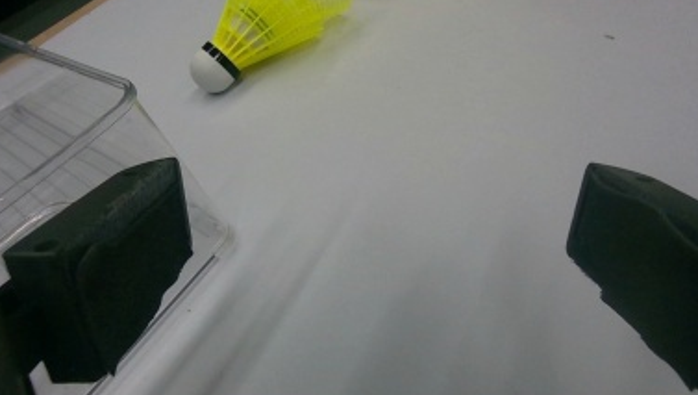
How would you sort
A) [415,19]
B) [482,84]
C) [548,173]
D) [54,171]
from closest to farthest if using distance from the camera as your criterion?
[54,171] → [548,173] → [482,84] → [415,19]

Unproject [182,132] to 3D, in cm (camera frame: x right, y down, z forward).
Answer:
(-9.8, -3.8, 23.7)

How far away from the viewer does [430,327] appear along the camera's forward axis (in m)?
0.135

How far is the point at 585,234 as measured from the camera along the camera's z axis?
0.267 ft

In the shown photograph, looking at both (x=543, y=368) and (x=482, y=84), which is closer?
(x=543, y=368)

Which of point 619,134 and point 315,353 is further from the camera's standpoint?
point 619,134

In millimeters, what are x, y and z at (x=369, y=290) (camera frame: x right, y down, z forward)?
(8, 34, 149)

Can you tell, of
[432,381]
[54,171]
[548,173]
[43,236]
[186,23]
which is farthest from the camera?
[186,23]

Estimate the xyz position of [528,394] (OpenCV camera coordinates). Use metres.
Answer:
(0.053, 0.057, 0.117)

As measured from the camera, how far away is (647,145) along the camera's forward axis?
0.531 feet

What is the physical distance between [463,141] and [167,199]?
0.139 m

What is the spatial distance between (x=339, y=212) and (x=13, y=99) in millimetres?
264

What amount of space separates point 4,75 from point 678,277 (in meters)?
0.310

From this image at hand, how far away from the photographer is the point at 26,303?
5.8 cm

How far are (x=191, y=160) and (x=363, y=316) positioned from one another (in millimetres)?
133

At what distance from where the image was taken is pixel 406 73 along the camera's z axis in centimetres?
22.6

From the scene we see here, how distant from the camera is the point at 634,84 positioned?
183mm

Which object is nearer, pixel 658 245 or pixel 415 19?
pixel 658 245

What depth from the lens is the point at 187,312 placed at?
160 mm

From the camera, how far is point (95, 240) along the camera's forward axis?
0.203 ft

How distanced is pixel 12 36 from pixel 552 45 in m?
1.825

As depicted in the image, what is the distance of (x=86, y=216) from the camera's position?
0.066 m

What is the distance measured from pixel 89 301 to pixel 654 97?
0.716ft
